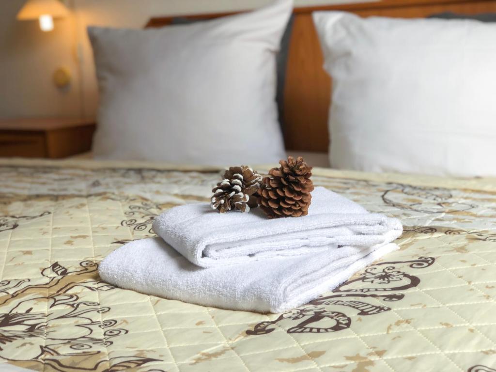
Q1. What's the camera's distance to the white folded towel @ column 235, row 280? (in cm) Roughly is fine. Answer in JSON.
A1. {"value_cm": 89}

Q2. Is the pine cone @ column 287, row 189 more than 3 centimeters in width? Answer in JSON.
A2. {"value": true}

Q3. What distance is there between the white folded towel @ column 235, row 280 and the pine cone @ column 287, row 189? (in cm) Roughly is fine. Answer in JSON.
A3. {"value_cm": 14}

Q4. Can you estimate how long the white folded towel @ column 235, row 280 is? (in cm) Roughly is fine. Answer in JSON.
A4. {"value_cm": 31}

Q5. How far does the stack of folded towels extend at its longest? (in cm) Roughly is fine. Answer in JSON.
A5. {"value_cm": 32}

